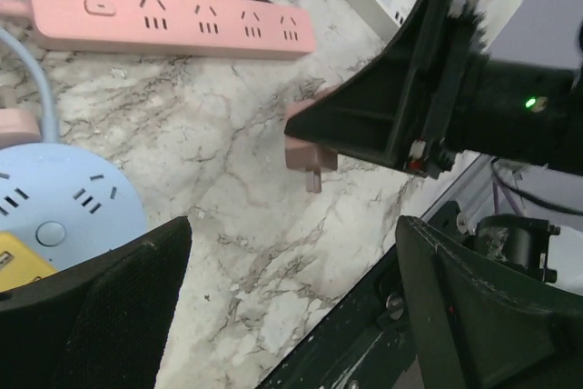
Which side of the fingers is the yellow plug on, and how far over?
[A] right: 133 mm
[B] left: 133 mm
Answer:
B
Relative to where the hand is now, is the round blue socket hub left or right?
[A] left
[B] right
Answer:
A
In the direction the fingers point, how far is the round blue socket hub ahead of the jaws?
[A] 34 mm
[B] 58 mm
[C] 99 mm
[D] 168 mm
Answer:
B
